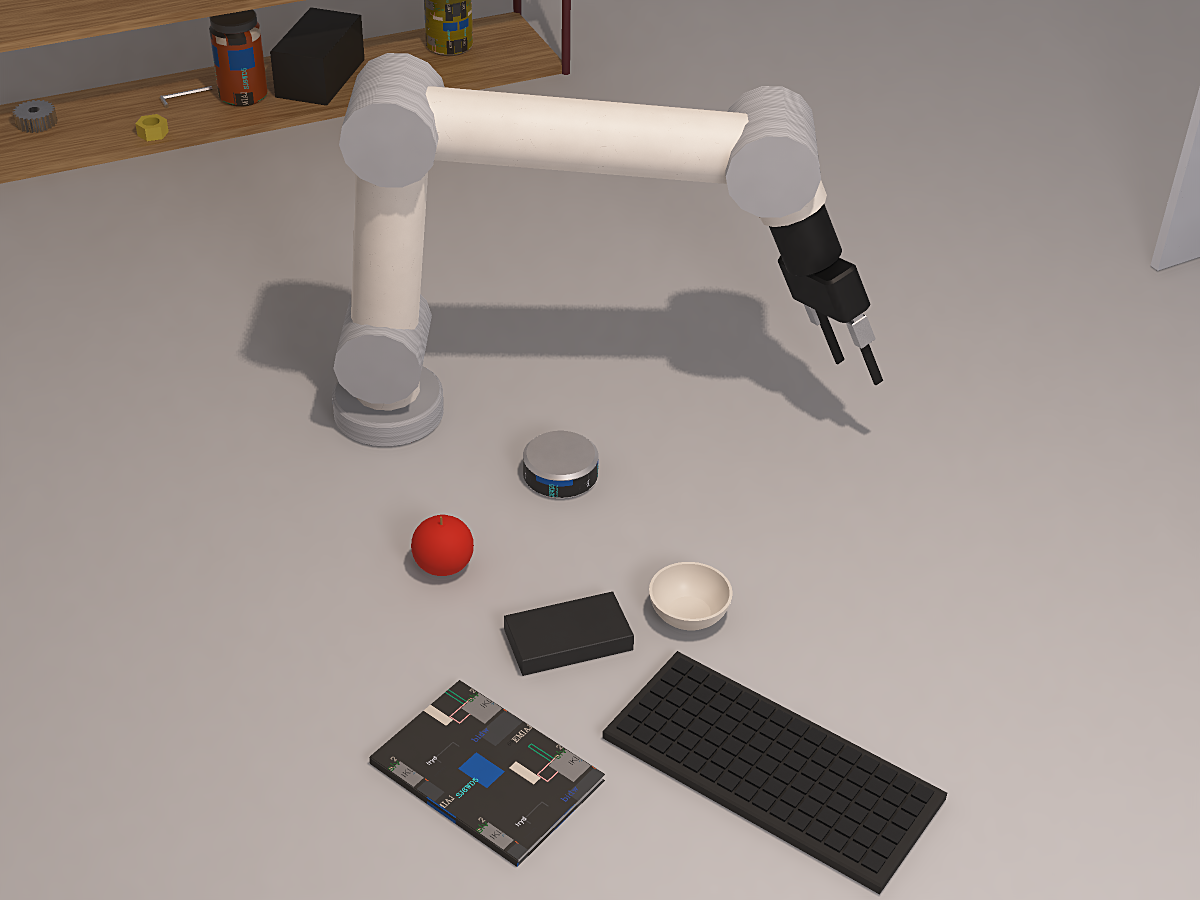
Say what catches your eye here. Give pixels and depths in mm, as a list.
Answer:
- bowl (690, 595): 1781 mm
- keyboard (777, 770): 1590 mm

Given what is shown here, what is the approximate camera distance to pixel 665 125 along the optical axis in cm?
174.9

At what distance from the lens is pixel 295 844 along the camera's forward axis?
1.54 meters

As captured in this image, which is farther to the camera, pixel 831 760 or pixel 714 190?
pixel 714 190

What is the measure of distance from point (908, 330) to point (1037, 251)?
0.897 feet

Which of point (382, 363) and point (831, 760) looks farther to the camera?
point (382, 363)

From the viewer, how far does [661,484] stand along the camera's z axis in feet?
6.30

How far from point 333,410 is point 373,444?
0.239 feet

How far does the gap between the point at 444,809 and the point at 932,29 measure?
1749 millimetres

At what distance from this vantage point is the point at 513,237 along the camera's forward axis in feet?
7.55

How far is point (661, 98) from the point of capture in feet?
8.54

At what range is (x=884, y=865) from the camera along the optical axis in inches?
59.63

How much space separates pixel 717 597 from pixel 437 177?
91.3 centimetres

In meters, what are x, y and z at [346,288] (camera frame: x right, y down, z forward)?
(-0.328, -0.209, 2.201)

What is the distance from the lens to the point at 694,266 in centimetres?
225.6

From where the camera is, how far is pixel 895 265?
2.27 m

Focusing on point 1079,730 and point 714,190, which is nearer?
point 1079,730

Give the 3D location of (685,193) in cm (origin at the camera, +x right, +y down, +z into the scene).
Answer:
(12.0, -36.1, 239.5)
